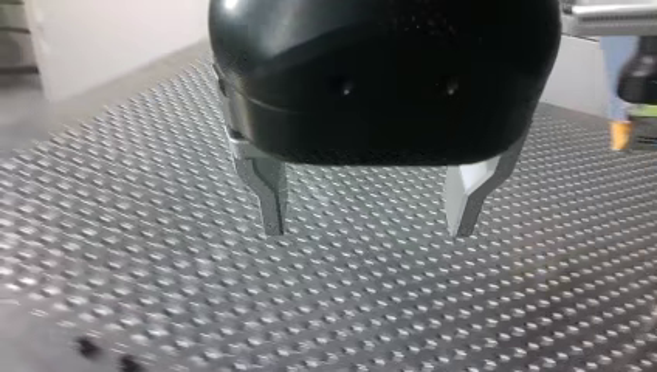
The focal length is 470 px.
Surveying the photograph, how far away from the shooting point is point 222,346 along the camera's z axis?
0.988ft

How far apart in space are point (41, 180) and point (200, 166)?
0.451ft

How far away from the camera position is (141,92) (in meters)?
0.596

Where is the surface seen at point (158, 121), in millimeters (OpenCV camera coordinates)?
(-199, -90, 538)

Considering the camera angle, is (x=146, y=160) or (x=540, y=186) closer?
(x=146, y=160)

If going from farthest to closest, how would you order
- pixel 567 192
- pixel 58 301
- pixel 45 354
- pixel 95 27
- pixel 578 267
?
pixel 95 27
pixel 567 192
pixel 578 267
pixel 58 301
pixel 45 354

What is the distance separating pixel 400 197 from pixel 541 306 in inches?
6.49

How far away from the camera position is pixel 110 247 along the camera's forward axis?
36.2 centimetres

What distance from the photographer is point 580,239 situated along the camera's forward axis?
45.7 centimetres

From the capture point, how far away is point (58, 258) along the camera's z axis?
0.344 m

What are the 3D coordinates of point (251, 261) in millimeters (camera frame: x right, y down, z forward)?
(-65, 48, 370)

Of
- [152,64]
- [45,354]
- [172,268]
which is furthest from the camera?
[152,64]

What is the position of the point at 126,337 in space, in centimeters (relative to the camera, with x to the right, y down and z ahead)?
(-13.1, 8.6, 29.7)

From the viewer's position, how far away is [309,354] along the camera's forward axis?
1.003ft

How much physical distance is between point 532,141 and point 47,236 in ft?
1.871

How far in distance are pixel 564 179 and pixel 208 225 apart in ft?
1.362

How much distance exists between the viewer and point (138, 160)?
1.526 feet

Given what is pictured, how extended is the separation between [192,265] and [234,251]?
35mm

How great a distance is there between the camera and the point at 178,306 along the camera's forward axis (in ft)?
1.061

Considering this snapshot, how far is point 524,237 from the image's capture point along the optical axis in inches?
17.58

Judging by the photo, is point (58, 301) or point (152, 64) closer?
point (58, 301)

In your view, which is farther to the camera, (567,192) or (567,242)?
(567,192)

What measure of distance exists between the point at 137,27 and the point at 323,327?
1496 mm
